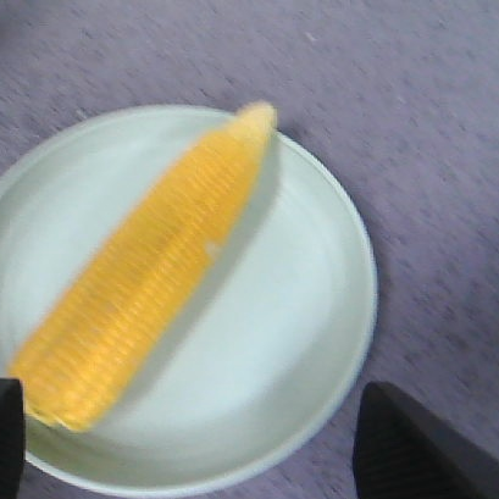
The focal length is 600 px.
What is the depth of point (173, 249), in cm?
26.0
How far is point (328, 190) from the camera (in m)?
0.298
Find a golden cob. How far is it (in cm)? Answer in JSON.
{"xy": [77, 362], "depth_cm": 24.1}
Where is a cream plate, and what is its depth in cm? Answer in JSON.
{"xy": [261, 356], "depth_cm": 28.4}
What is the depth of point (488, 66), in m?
0.355
